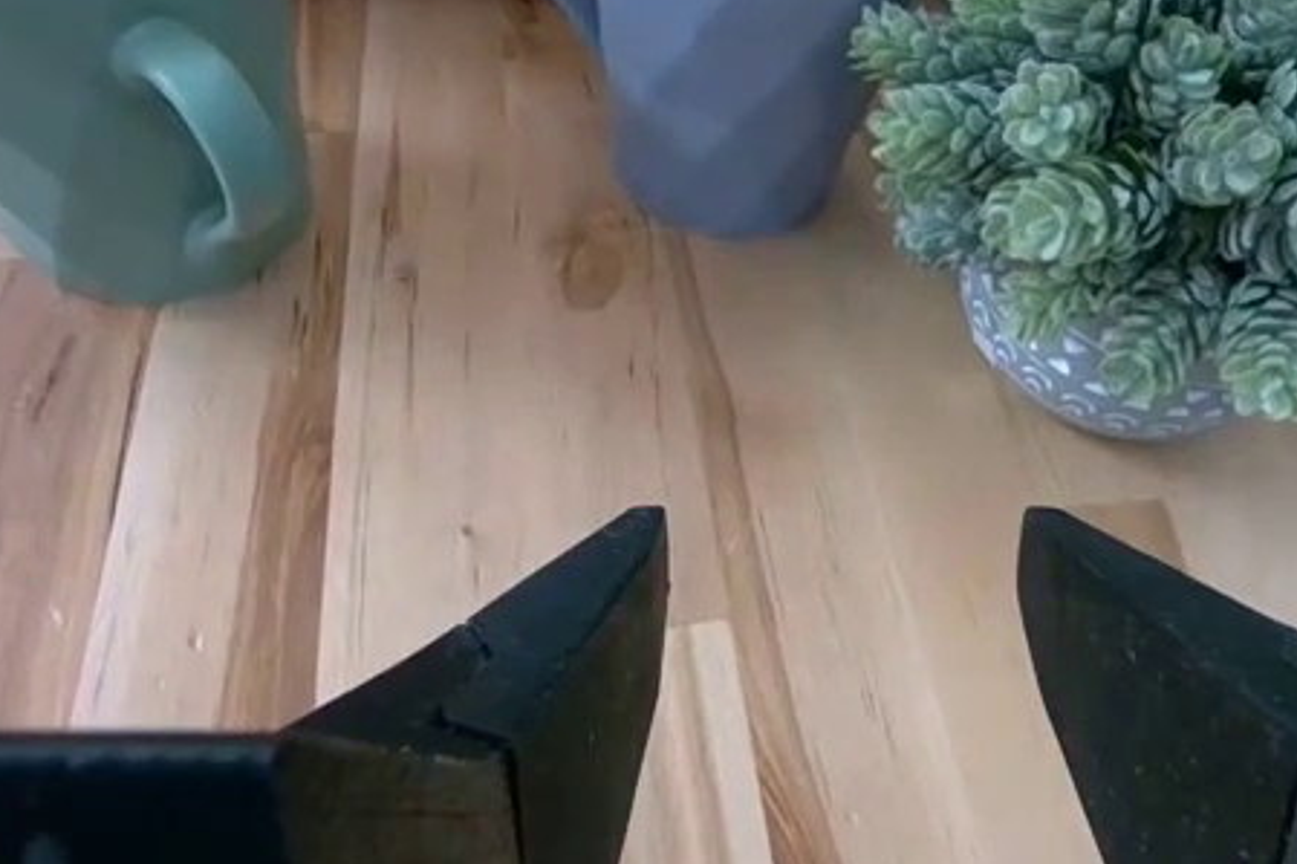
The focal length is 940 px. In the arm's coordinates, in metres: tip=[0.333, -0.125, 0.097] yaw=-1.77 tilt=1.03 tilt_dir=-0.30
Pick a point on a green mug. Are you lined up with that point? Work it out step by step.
Green mug: at (67, 7)
Going straight down, the gripper lands at: (733, 806)
Offset right in the picture: about -0.138 m
Offset up in the picture: about 0.107 m
Picture right, in the arm's axes = (cos(yaw), sin(yaw)) = (cos(-1.77), sin(-1.77)) = (-0.198, -0.980)
Picture up, in the arm's axes = (-sin(yaw), cos(yaw)) = (0.980, -0.198)
Move = offset right * picture right + offset up * picture up = -0.138 * (-0.198, -0.980) + 0.107 * (0.980, -0.198) = (0.132, 0.114) m
Target = tip + move = (0.333, -0.125) + (0.132, 0.114) = (0.465, -0.011) m
Length of the move = sqrt(0.132^2 + 0.114^2) = 0.174 m
Lined up (within 0.02 m)? 0.174 >= 0.02, so no
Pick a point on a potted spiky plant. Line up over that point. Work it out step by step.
Potted spiky plant: at (1232, 148)
Going straight down, the gripper lands at: (733, 806)
Offset right in the picture: about 0.073 m
Offset up in the picture: about 0.085 m
Picture right, in the arm's axes = (cos(yaw), sin(yaw)) = (cos(-1.77), sin(-1.77)) = (-0.198, -0.980)
Picture up, in the arm's axes = (-sin(yaw), cos(yaw)) = (0.980, -0.198)
Move = offset right * picture right + offset up * picture up = 0.073 * (-0.198, -0.980) + 0.085 * (0.980, -0.198) = (0.069, -0.088) m
Target = tip + move = (0.333, -0.125) + (0.069, -0.088) = (0.402, -0.213) m
Length of the move = sqrt(0.069^2 + (-0.088)^2) = 0.112 m
Lined up already (within 0.02 m)? 0.112 >= 0.02, so no
